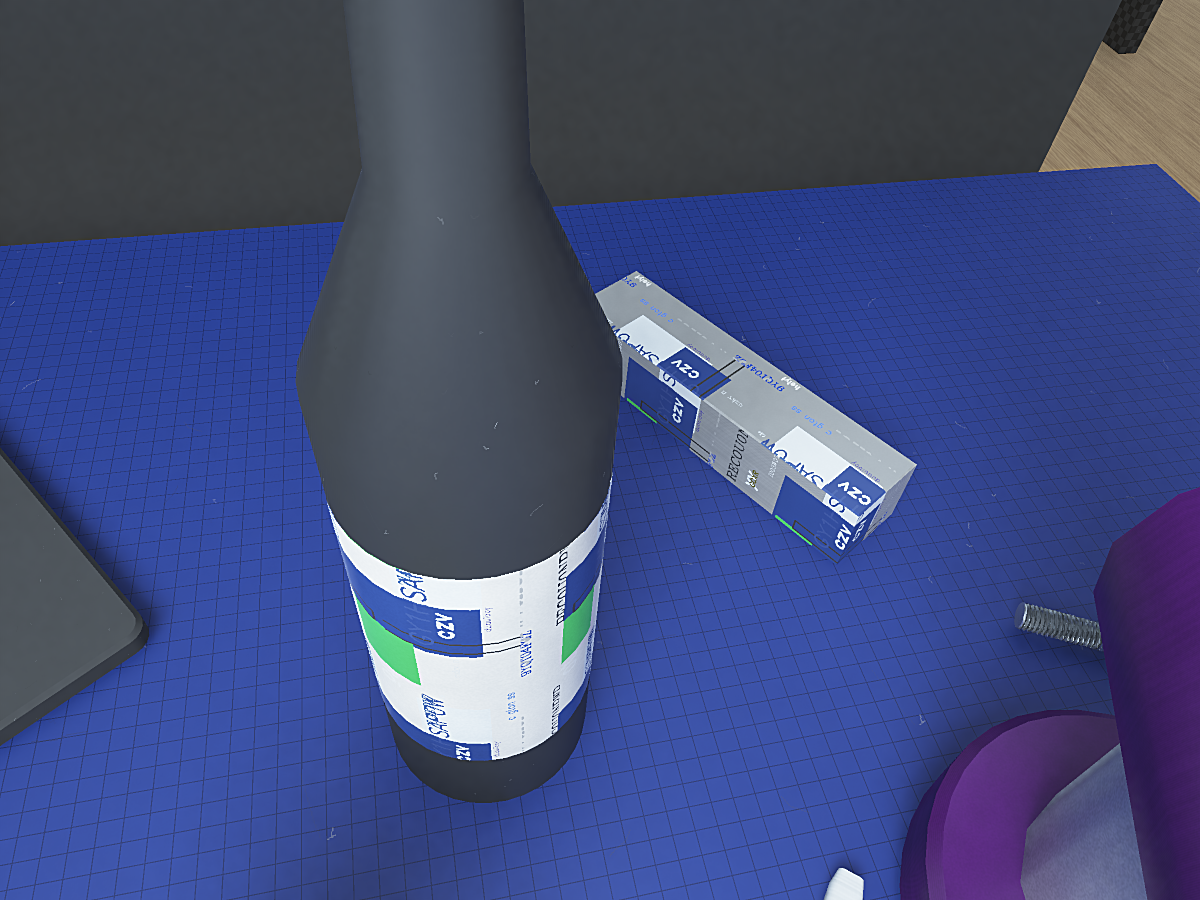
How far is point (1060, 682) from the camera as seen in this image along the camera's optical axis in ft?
1.217

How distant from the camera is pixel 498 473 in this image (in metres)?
0.185

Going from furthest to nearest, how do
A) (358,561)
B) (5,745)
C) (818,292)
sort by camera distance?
(818,292), (5,745), (358,561)

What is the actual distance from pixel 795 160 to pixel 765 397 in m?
0.390

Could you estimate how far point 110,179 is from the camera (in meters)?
0.623

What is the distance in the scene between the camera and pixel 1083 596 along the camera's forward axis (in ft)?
1.313

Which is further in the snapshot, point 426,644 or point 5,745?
point 5,745

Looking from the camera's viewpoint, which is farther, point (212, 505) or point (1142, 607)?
point (212, 505)

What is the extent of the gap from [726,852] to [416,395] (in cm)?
22.6

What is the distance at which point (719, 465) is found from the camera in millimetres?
431

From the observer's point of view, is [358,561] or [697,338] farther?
[697,338]

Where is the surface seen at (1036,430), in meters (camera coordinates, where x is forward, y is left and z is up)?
(0.468, -0.230, 0.010)

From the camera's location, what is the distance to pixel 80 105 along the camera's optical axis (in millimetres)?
581

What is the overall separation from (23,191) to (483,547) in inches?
23.34

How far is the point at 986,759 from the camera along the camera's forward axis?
0.310m

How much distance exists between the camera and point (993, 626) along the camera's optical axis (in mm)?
387

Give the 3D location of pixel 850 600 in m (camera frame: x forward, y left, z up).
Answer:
(0.391, -0.111, -0.066)

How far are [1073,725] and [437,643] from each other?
236mm

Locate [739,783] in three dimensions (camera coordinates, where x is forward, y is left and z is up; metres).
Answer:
(0.335, -0.053, -0.126)

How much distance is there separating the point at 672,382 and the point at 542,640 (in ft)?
0.672

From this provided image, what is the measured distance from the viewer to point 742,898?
1.012 feet

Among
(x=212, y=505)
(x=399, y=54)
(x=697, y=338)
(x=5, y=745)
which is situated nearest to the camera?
(x=399, y=54)

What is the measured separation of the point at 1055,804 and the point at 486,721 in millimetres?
183
